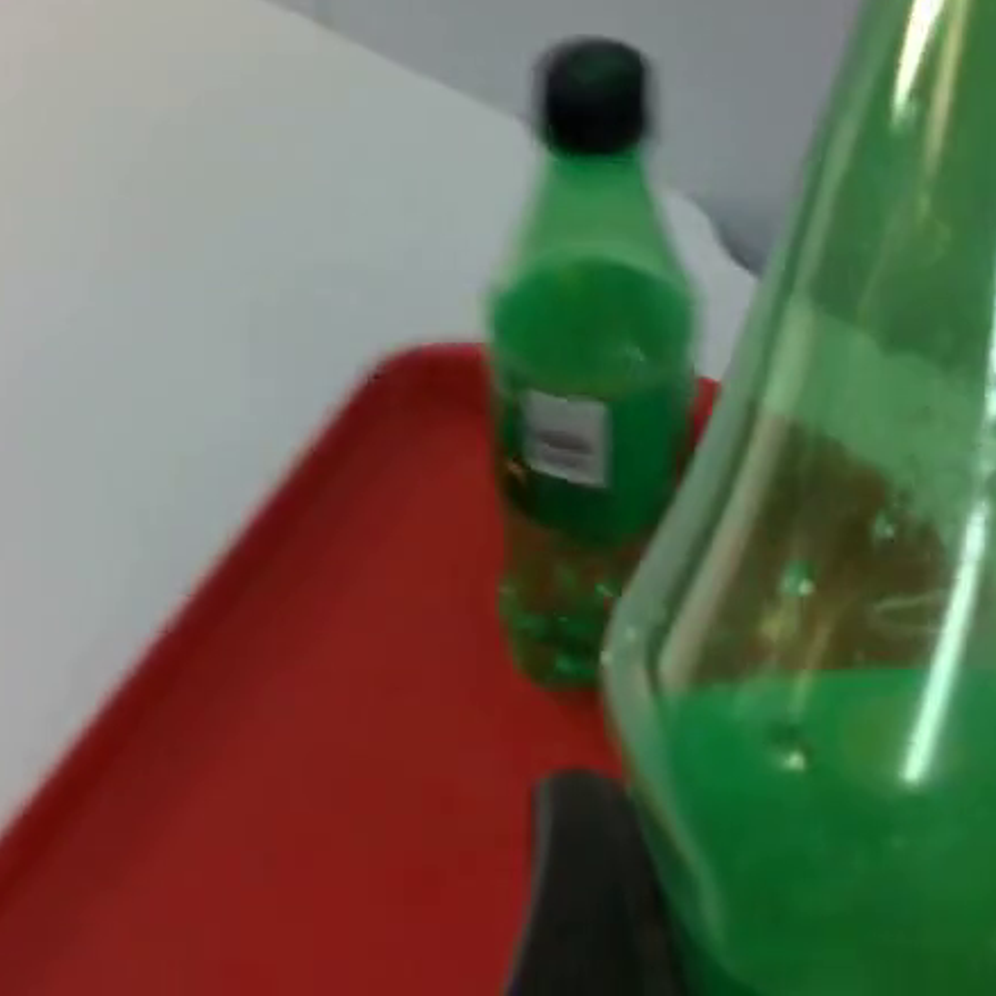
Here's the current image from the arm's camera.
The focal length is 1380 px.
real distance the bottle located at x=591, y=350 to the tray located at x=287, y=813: 20.2 centimetres
